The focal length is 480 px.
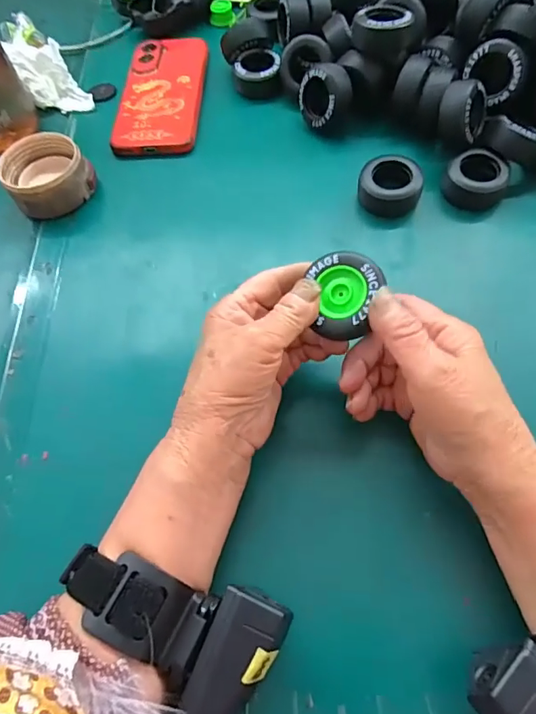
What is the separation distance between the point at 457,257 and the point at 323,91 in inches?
7.09

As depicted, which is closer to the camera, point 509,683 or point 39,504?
point 509,683

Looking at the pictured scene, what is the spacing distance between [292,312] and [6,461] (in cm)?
20.9

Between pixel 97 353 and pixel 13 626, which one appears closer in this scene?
pixel 13 626

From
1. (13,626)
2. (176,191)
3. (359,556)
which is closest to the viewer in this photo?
(13,626)

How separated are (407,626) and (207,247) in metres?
0.295

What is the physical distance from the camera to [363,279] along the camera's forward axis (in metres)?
0.264

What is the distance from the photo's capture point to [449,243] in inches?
14.38

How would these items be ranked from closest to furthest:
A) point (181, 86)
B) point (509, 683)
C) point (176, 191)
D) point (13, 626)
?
point (509, 683) → point (13, 626) → point (176, 191) → point (181, 86)

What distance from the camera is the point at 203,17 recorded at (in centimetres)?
51.6

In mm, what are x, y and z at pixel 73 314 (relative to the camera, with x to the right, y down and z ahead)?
(-147, -32, 359)

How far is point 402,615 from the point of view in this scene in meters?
0.272

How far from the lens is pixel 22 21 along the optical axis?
47.6cm

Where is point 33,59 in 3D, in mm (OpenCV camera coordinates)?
(-222, -282, 450)

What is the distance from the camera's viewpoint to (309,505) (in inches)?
11.72

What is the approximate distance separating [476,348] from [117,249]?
283 millimetres

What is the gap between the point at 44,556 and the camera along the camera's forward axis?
11.73 inches

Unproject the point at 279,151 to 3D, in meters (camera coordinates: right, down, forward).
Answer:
(0.010, -0.185, 0.427)

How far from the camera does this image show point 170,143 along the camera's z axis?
42.4cm

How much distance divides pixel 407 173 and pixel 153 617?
344 mm

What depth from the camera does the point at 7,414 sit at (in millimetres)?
323

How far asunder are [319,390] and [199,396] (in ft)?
0.337
